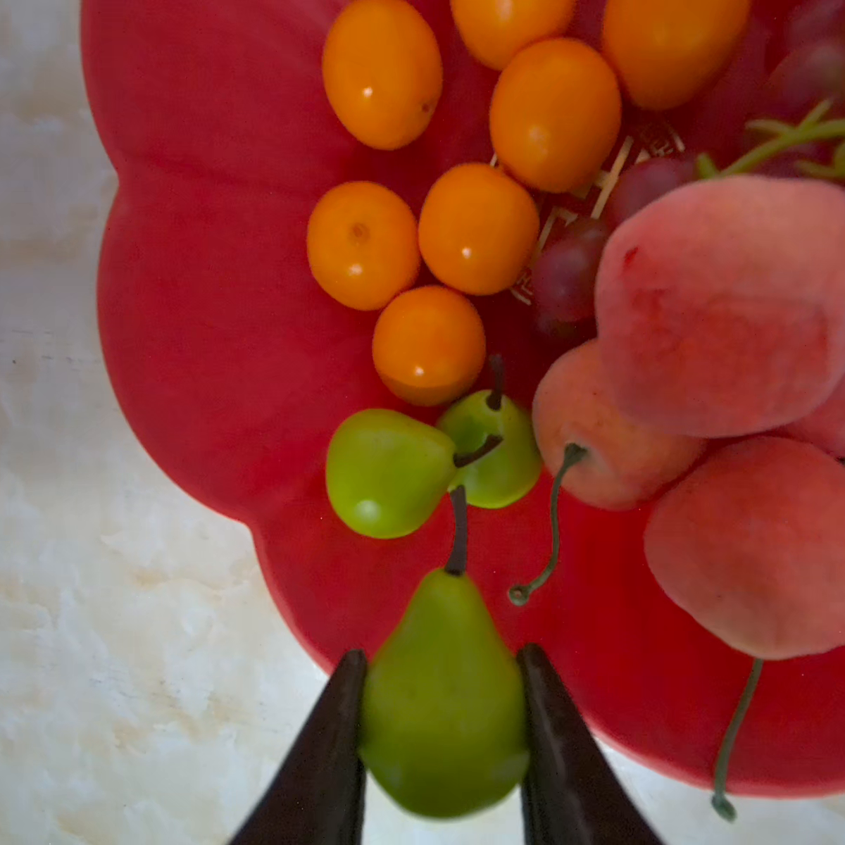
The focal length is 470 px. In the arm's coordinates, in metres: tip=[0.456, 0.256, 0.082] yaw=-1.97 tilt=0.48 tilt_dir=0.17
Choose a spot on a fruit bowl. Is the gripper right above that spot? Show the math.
Fruit bowl: pixel (194, 241)
Where the gripper would land: (438, 672)
Error right in the image ~ -0.075 m
Error up in the image ~ 0.089 m
Image right, in the arm's axes = (cos(yaw), sin(yaw)) = (cos(-1.97), sin(-1.97)) = (-0.389, -0.921)
Image up, in the arm's axes = (-sin(yaw), cos(yaw)) = (0.921, -0.389)
Move = error right * image right + error up * image up = -0.075 * (-0.389, -0.921) + 0.089 * (0.921, -0.389) = (0.111, 0.034) m
Goal = tip + move = (0.456, 0.256) + (0.111, 0.034) = (0.567, 0.290) m
Length of the move = sqrt(0.111**2 + 0.034**2) = 0.116 m
Lined up (within 0.02 m)? 0.116 >= 0.02, so no
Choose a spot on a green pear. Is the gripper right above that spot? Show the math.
Green pear: pixel (444, 724)
Where the gripper would land: (438, 672)
Error right in the image ~ 0.007 m
Error up in the image ~ 0.005 m (as if seen from straight overhead; perspective puts the point's pixel below the landing spot)
Image right, in the arm's axes = (cos(yaw), sin(yaw)) = (cos(-1.97), sin(-1.97)) = (-0.389, -0.921)
Image up, in the arm's axes = (-sin(yaw), cos(yaw)) = (0.921, -0.389)
Move = error right * image right + error up * image up = 0.007 * (-0.389, -0.921) + 0.005 * (0.921, -0.389) = (0.002, -0.008) m
Goal = tip + move = (0.456, 0.256) + (0.002, -0.008) = (0.458, 0.248) m
Length of the move = sqrt(0.002**2 + (-0.008)**2) = 0.008 m
Lined up (within 0.02 m)? 0.008 < 0.02, so yes
